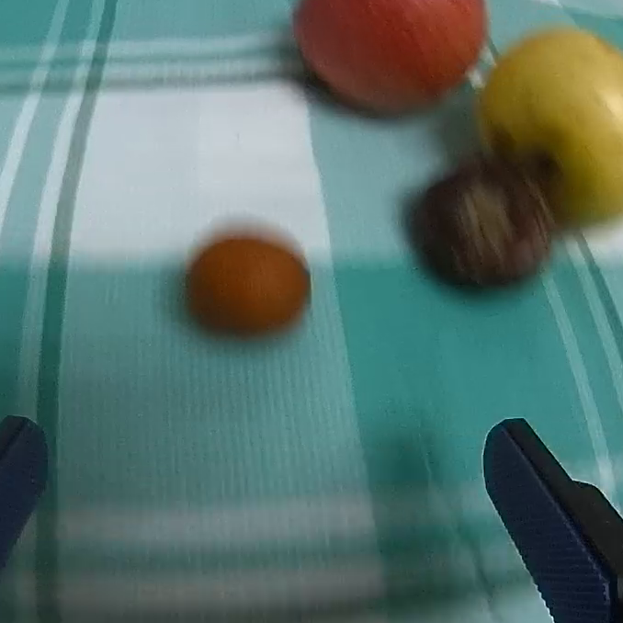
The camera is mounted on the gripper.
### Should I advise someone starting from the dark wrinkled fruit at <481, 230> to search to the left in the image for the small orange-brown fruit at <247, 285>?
yes

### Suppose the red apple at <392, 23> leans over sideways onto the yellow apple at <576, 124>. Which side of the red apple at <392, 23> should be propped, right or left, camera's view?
right

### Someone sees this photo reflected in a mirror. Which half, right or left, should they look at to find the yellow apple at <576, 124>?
left

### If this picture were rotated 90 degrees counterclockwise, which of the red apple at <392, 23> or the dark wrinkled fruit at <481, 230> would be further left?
the red apple

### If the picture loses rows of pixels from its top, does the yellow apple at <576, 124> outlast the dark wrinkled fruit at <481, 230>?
no

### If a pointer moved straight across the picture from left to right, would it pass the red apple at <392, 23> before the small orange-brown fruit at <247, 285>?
no

